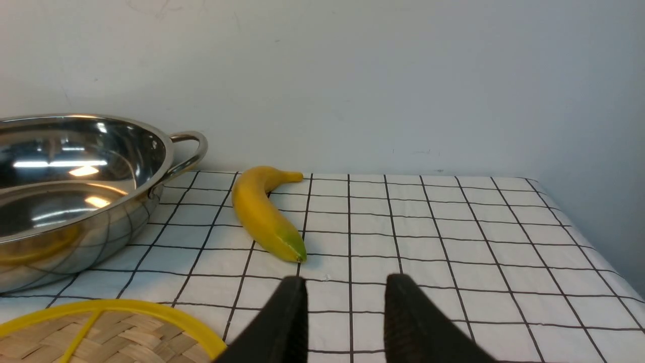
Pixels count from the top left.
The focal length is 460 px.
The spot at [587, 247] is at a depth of 0.464 metres.
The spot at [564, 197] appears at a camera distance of 0.621 metres.
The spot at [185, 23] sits 0.504 metres from the camera.
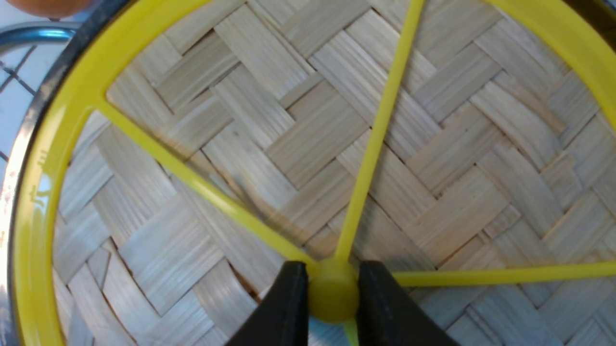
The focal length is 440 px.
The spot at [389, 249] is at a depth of 0.127 metres.
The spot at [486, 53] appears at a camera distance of 0.132 metres.
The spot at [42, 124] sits 0.143 metres from the camera.
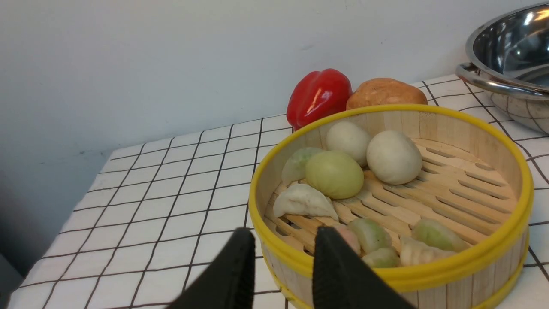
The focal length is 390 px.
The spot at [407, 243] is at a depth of 0.273 metres.
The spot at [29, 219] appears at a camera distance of 0.695 metres.
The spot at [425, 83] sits 0.540 metres from the camera.
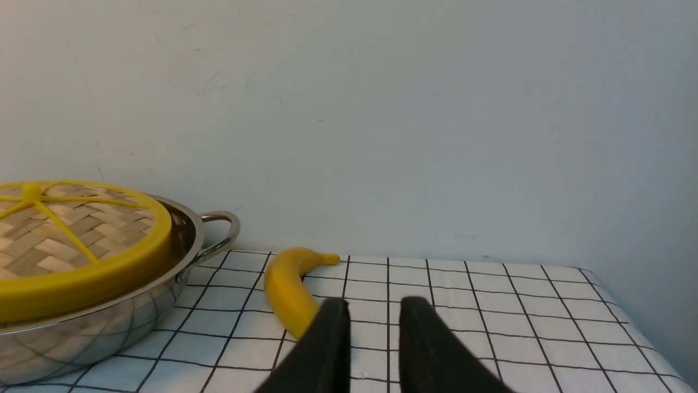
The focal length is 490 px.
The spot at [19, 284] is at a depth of 0.351 metres.
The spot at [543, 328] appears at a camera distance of 0.483 metres.
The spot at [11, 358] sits 0.343 metres from the camera.
